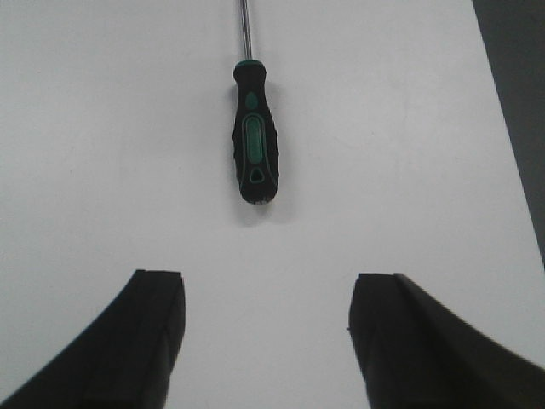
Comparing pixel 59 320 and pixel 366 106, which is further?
pixel 366 106

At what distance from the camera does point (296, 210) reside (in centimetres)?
30.0

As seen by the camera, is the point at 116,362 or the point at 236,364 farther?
the point at 236,364

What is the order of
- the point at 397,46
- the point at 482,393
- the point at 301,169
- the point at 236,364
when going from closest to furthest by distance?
the point at 482,393
the point at 236,364
the point at 301,169
the point at 397,46

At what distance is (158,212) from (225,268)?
2.48 inches

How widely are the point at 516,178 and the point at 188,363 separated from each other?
258 mm

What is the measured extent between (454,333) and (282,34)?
304 mm

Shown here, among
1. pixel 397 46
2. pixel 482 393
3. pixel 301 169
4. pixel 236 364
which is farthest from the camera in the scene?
pixel 397 46

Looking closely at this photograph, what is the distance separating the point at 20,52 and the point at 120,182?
0.146 metres

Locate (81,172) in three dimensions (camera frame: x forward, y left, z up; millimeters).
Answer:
(313, 140, 13)

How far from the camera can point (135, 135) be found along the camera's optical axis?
1.049 ft

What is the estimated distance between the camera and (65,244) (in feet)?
0.980

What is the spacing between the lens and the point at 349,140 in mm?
313

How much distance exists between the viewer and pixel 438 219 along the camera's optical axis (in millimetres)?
293

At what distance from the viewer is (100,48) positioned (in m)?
0.344

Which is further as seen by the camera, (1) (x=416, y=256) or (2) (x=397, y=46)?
(2) (x=397, y=46)

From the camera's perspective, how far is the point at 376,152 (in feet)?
1.014

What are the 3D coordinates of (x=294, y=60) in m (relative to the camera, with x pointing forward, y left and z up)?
(0.336, -0.018, 0.103)

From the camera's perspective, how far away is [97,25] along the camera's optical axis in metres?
0.352

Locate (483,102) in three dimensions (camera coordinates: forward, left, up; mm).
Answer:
(319, -158, 66)

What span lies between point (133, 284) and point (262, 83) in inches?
9.74

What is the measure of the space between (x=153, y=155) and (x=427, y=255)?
0.207 metres

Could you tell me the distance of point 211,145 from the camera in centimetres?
31.7
